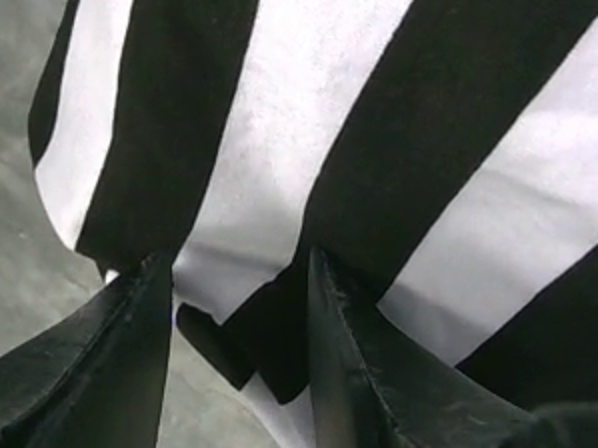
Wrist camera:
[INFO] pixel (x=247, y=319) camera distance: 6 inches
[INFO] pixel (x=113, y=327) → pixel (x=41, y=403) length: 1 inch
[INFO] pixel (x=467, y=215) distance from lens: 5 inches
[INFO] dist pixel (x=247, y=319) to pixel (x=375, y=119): 2 inches
